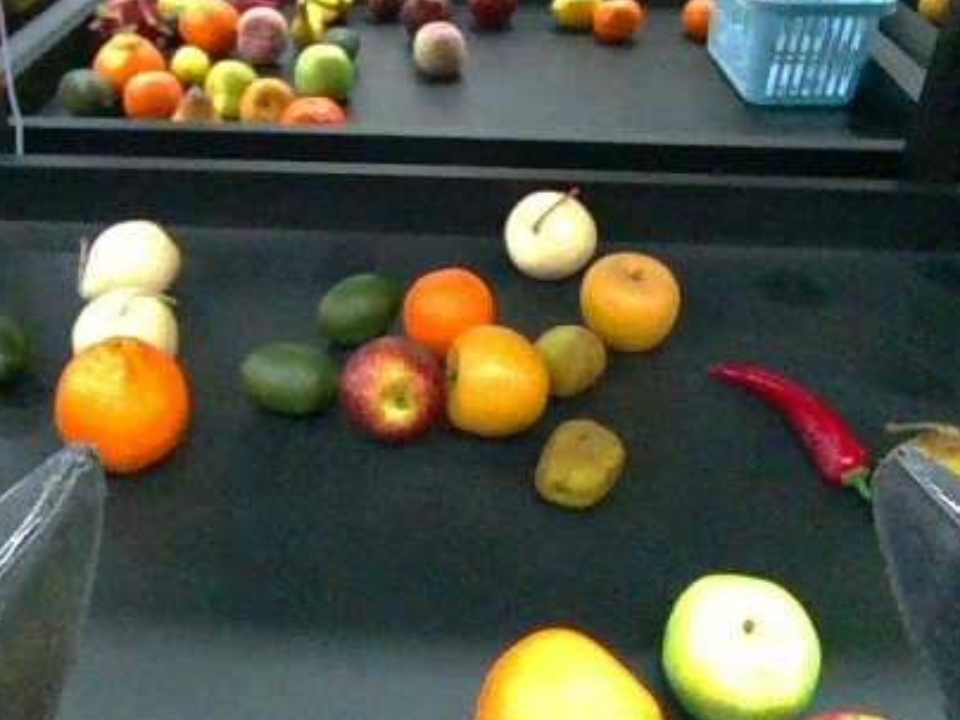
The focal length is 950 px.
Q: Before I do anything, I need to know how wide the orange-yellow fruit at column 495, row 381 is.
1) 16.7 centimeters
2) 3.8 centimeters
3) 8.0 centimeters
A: 3)
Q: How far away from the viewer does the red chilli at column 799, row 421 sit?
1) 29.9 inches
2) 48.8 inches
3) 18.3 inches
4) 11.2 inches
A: 1)
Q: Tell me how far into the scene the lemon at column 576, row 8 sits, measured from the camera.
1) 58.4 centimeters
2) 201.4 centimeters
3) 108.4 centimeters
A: 2)
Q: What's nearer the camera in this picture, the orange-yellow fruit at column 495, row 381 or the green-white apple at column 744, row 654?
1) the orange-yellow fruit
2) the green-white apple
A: 2)
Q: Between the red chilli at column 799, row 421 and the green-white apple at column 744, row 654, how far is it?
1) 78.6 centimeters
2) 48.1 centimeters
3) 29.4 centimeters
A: 3)
